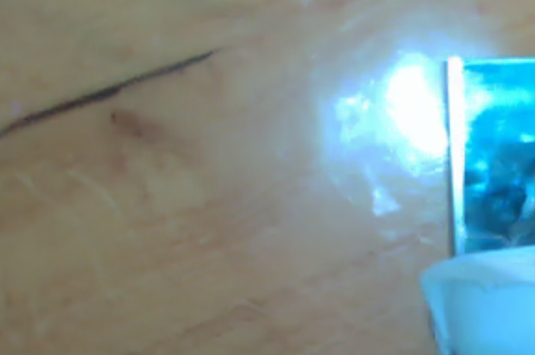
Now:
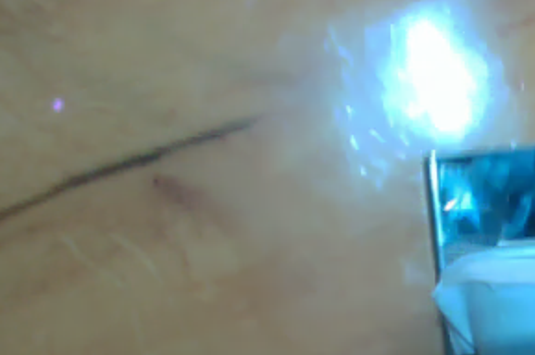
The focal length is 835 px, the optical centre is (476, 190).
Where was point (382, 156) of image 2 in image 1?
[346, 84]
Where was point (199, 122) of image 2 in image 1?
[157, 56]
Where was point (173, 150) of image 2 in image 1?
[131, 85]
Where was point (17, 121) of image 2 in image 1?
out of view
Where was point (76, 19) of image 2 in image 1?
out of view
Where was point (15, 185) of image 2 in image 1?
out of view
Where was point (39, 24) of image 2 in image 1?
out of view
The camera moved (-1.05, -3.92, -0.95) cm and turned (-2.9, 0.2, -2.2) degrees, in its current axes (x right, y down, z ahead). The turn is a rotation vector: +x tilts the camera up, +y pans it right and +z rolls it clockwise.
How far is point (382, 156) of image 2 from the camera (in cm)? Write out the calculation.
Match in image 1: (346, 84)
Lens distortion: small
Corrected for the turn = (346, 84) rotated by (2.9, -0.2, 2.2) degrees = (347, 36)
Parallax in y = 36 − 156 = -120 px
Pixels from centre = 36 − 190 = -154 px
Depth = (focal length × move down − pixels from centre × move ahead) / parallax = (835 × (-3.92) − (-154) × (-0.95)) / (-120) = (-3273.2 − 146.3) / (-120) = -3419.5 / (-120) = 28.5 cm
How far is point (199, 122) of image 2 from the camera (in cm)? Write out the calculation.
Match in image 1: (157, 56)
Lens distortion: small
Corrected for the turn = (157, 56) rotated by (2.9, -0.2, 2.2) degrees = (157, 0)
Parallax in y = 0 − 122 = -122 px
Pixels from centre = 0 − 190 = -190 px
Depth = (focal length × move down − pixels from centre × move ahead) / parallax = (835 × (-3.92) − (-190) × (-0.95)) / (-122) = (-3273.2 − 180.5) / (-122) = -3453.7 / (-122) = 28.3 cm
